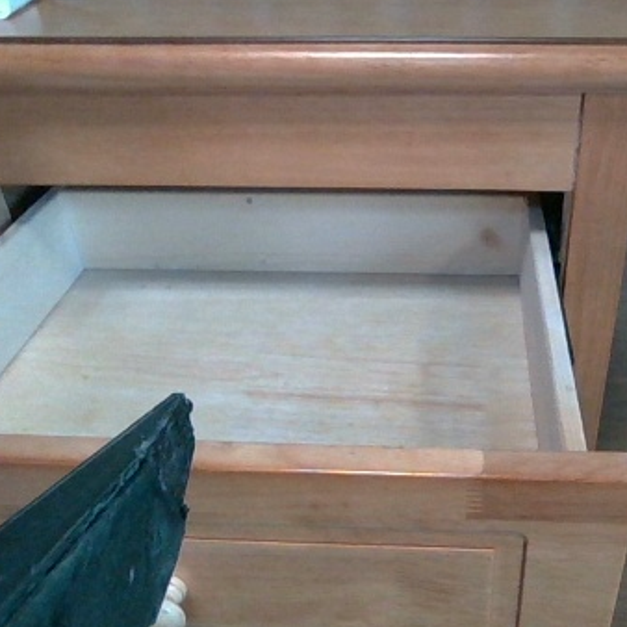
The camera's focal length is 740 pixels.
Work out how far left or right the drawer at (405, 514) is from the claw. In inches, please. 0.5 in left
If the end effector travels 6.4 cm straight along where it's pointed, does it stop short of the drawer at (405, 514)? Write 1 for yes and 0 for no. 1
